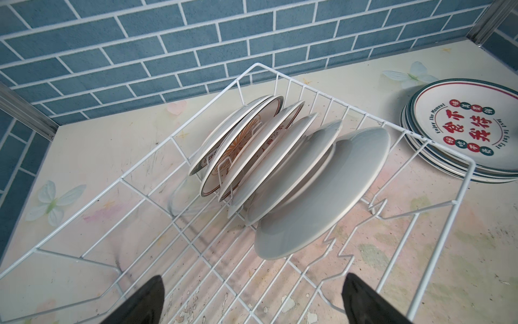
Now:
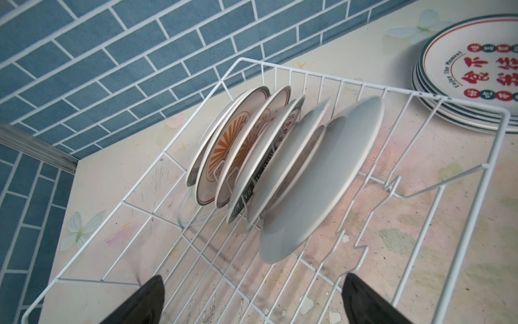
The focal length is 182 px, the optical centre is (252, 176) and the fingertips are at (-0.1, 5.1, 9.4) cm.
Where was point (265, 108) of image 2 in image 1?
[285, 118]
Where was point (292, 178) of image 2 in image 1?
[303, 186]
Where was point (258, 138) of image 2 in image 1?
[271, 144]
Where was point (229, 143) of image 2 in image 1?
[238, 142]
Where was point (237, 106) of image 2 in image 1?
[259, 110]
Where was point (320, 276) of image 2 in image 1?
[305, 279]
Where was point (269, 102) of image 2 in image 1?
[290, 113]
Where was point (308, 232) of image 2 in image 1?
[316, 235]
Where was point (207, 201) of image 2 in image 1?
[207, 193]
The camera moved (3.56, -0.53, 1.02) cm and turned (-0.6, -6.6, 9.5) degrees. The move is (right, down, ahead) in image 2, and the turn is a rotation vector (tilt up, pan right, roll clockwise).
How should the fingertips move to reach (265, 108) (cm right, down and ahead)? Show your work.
Match in image 1: (285, 118)
Lens distortion: small
Without the rotation = (285, 118) rotated by (0.6, 6.6, -9.5) degrees = (297, 108)
Parallax in x = 297 − 265 = 32 px
Pixels from centre = 297 − 252 = 45 px
Depth = (focal length × move right − pixels from centre × move ahead) / parallax = (182 × 3.56 − 45 × 1.02) / 32 = (647.92 − 45.9) / 32 = 602.02 / 32 = 18.8 cm
Right of the camera ≈ 1.4 cm
Down from the camera ≈ -6.6 cm
From the fingertips = (right, down, depth) − fingertips = (1.4, -6.6, 18.8) − (-0.1, 5.1, 9.4) = (1.5, -11.7, 9.4) cm
If I closed now, would that point be between the fingertips? no
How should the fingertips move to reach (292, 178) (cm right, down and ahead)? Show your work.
Match in image 1: (303, 186)
Lens distortion: small
Without the rotation = (303, 186) rotated by (0.6, 6.6, -9.5) degrees = (327, 174)
Parallax in x = 327 − 292 = 35 px
Pixels from centre = 327 − 252 = 75 px
Depth = (focal length × move right − pixels from centre × move ahead) / parallax = (182 × 3.56 − 75 × 1.02) / 35 = (647.92 − 76.5) / 35 = 571.42 / 35 = 16.3 cm
Right of the camera = (x − centre x) × depth / focal length = (292 − 252) × 16.3 / 182 = 3.6 cm
Down from the camera = (y − centre y) × depth / focal length = (178 − 176) × 16.3 / 182 = 0.2 cm
From the fingertips = (right, down, depth) − fingertips = (3.6, 0.2, 16.3) − (-0.1, 5.1, 9.4) = (3.7, -4.9, 6.9) cm
If I closed now, would that point be between the fingertips? no
